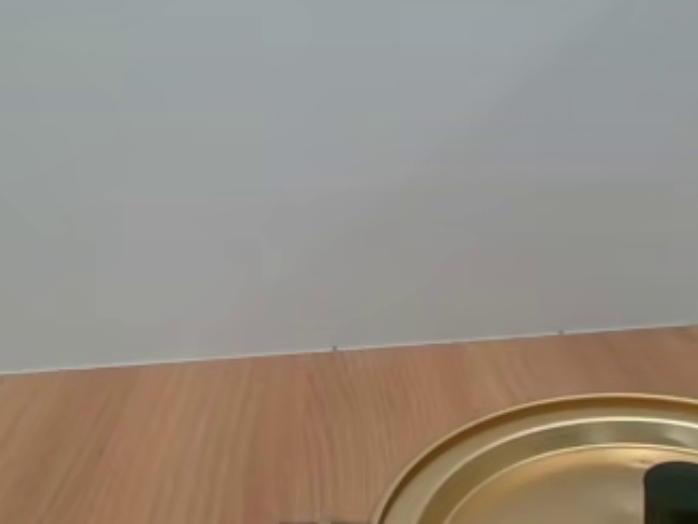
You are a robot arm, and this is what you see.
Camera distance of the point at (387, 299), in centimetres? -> about 50.4 cm
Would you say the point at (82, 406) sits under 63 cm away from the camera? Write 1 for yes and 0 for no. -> 1
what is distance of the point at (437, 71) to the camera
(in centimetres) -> about 44.6 cm
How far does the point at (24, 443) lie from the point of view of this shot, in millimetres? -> about 436 mm
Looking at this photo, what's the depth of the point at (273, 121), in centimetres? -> about 45.7 cm
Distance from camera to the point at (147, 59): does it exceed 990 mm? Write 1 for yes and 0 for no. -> 0
